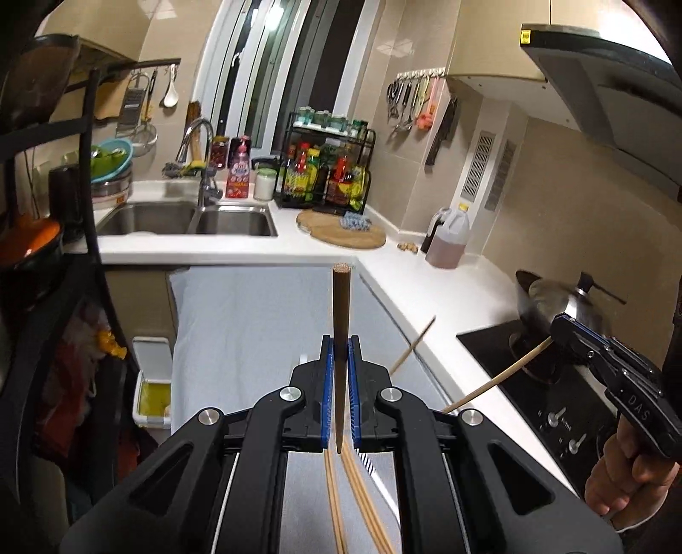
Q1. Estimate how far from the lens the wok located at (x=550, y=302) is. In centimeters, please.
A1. About 44.9 cm

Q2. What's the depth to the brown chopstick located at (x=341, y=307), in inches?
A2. About 4.0 in

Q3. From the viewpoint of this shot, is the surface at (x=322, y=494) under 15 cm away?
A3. No

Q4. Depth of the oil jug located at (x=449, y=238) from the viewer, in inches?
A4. About 33.5 in

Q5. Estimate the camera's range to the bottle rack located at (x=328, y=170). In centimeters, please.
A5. About 112.2 cm

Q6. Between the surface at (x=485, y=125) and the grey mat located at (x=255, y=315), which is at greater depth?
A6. The surface at (x=485, y=125)

